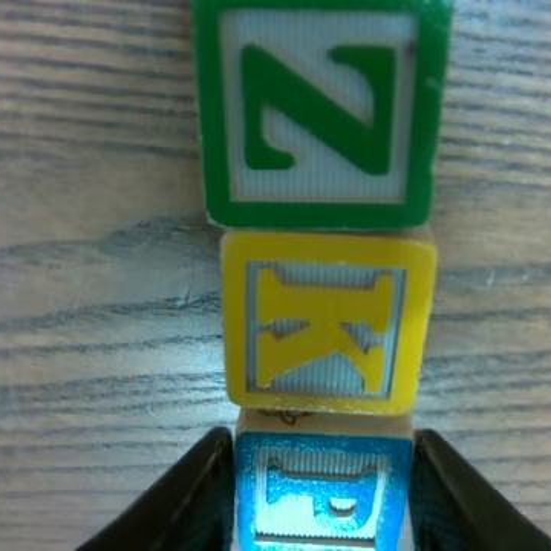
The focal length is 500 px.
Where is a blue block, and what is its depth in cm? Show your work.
Position in the image: (325, 493)
Edges: (236, 490), (407, 490)
Size in the image = 407 - 236 = 171 px
Real size ~ 3.0 cm
Depth = focal length * real size / size in the image = 500 * 3.0 / 171 = 8.8 cm
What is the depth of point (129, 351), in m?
0.110
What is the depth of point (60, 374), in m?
0.113
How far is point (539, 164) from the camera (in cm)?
9.3
